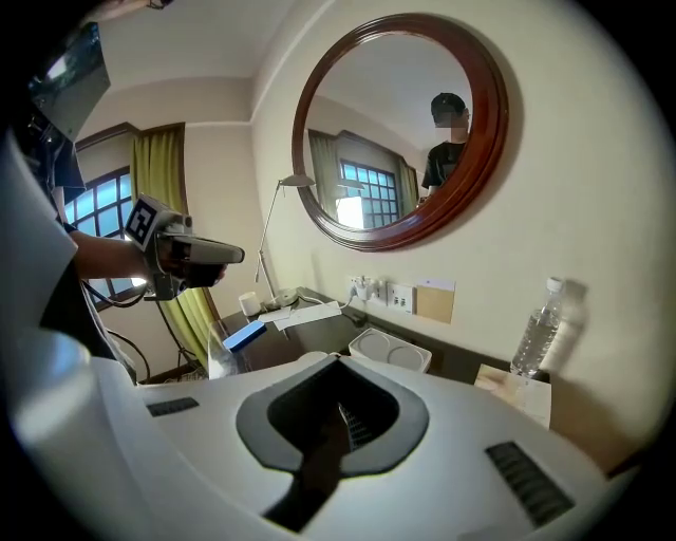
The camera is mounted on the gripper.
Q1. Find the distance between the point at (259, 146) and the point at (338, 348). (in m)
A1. about 1.530 m

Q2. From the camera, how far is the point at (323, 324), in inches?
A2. about 22.0 in

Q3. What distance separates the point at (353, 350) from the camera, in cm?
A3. about 37.1 cm

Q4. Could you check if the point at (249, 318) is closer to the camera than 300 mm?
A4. no

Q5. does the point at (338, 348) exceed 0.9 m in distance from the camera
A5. no

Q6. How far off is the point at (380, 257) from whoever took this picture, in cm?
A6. about 48.0 cm

